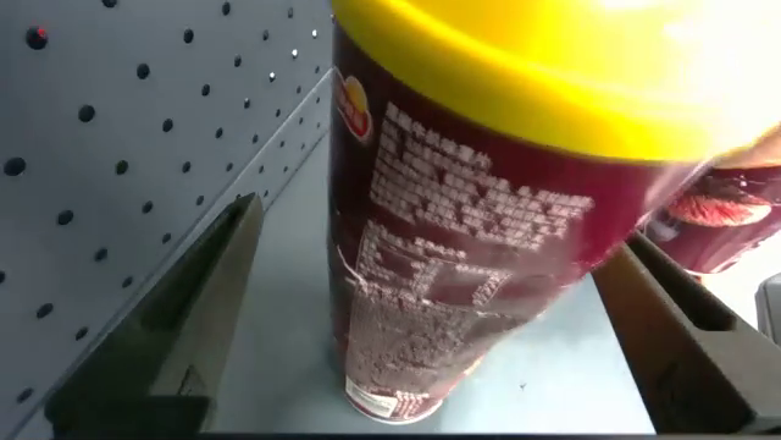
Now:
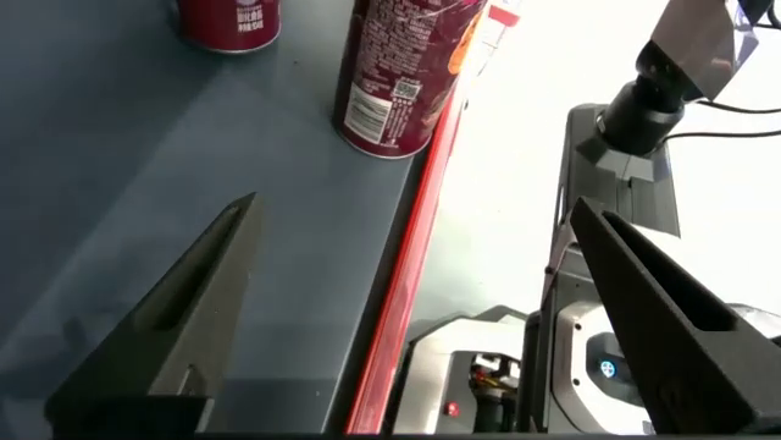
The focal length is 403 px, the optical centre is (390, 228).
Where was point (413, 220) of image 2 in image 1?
out of view
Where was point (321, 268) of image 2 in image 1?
out of view
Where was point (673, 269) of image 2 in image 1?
on the gripper
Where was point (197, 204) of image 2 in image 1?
out of view
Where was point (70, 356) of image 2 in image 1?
out of view
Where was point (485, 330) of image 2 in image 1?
out of view
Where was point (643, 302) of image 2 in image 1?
on the gripper
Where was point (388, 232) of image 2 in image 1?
out of view
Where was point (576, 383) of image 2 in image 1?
out of view
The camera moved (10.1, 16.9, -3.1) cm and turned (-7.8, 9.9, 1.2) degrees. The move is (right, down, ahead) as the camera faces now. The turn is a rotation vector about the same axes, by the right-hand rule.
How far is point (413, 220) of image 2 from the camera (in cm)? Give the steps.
In image 1: out of view, so can't triangulate
Estimated depth ≈ 24.2 cm
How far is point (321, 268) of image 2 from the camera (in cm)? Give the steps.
In image 1: out of view, so can't triangulate
Estimated depth ≈ 20.4 cm
